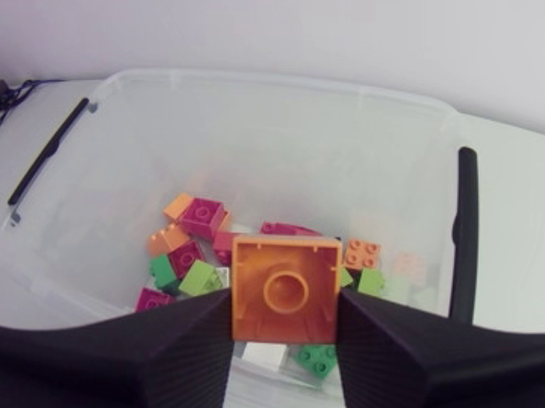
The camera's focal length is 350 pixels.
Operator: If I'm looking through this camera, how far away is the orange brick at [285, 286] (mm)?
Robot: roughly 102 mm
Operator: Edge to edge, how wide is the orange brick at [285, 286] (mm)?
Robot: roughly 33 mm
